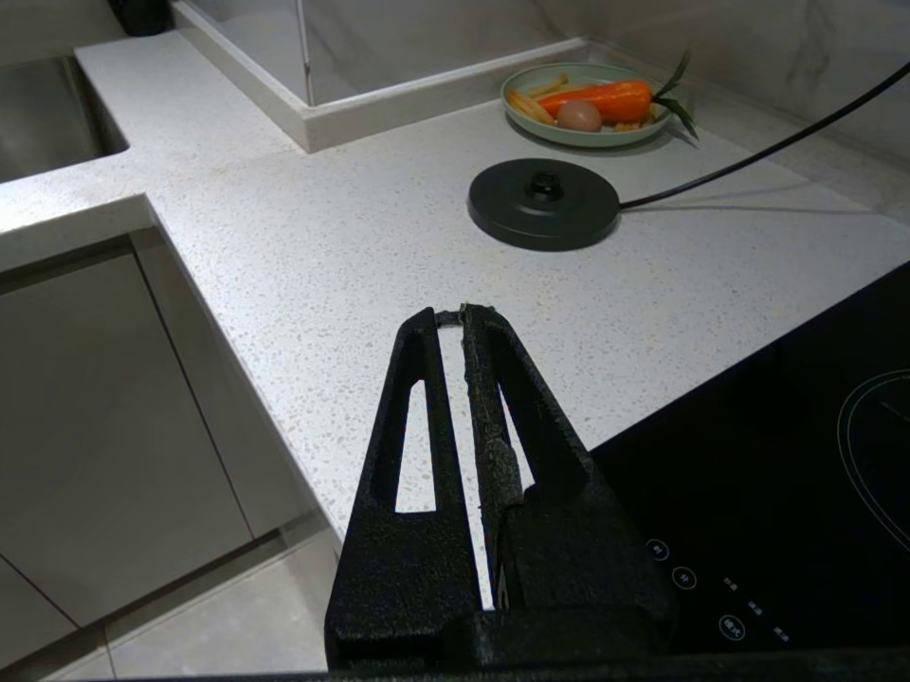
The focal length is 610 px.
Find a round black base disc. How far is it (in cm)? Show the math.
Location: (541, 200)
Edges: (468, 205), (619, 205)
Apparent span = 619 - 468 = 151 px
Actual span ≈ 13.8 cm
Distance from the camera = focal length × actual span / apparent span = 610 × 13.8 / 151 = 55.7 cm
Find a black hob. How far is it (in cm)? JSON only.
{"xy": [814, 479], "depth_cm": 36.7}
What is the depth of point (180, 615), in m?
1.148
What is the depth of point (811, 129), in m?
0.515
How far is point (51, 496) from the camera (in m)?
0.820
